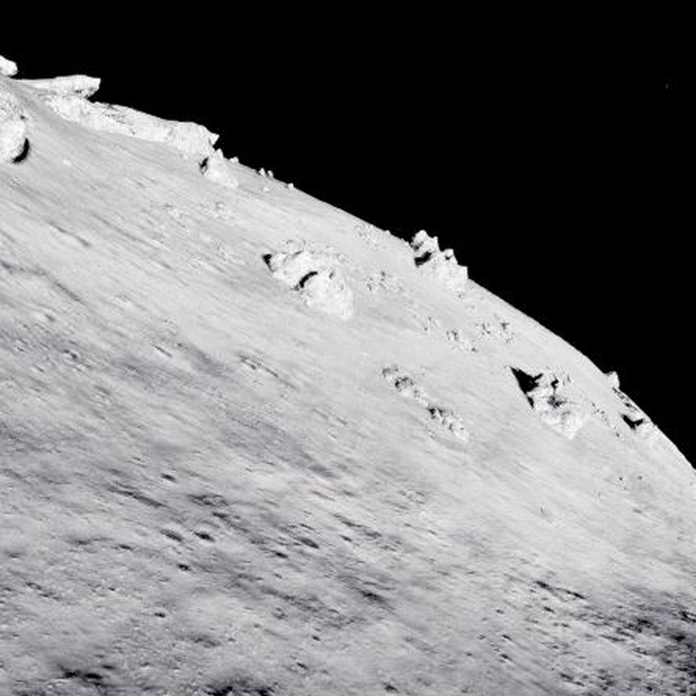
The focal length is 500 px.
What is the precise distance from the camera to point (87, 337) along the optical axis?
1742cm

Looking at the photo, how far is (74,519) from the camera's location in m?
10.1

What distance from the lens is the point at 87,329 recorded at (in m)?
17.8

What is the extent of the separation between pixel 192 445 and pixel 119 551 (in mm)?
5754

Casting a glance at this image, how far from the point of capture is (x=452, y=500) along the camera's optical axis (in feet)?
78.2

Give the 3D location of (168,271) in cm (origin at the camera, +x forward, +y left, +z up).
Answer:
(2753, 1006, 415)

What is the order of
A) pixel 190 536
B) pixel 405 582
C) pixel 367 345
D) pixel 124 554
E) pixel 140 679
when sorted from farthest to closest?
pixel 367 345, pixel 405 582, pixel 190 536, pixel 124 554, pixel 140 679

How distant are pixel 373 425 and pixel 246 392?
25.1 ft

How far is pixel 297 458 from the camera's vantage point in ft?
61.9

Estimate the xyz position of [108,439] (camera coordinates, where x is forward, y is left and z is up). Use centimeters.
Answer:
(1345, 679, -262)

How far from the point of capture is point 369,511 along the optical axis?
1856 centimetres

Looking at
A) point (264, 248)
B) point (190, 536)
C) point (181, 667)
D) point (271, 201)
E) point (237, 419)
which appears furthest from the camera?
point (271, 201)

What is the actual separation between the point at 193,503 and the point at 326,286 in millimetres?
24610

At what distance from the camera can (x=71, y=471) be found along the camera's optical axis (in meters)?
11.4

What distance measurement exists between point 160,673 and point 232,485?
282 inches

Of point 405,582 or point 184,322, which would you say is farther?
point 184,322

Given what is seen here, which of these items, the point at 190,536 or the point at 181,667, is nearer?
the point at 181,667

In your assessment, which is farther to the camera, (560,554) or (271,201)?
(271,201)

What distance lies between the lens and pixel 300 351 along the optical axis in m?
28.3

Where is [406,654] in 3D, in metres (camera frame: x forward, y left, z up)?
(12.40, -1.48, -7.87)

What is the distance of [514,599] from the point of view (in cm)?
1897

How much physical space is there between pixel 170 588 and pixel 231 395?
10648mm

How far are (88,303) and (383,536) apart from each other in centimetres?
1463
